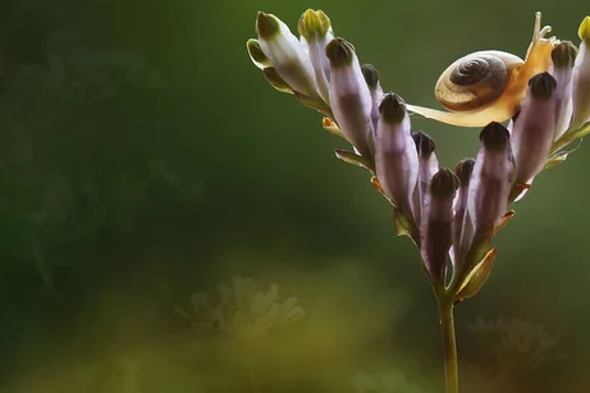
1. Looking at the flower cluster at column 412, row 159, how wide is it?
3 cm
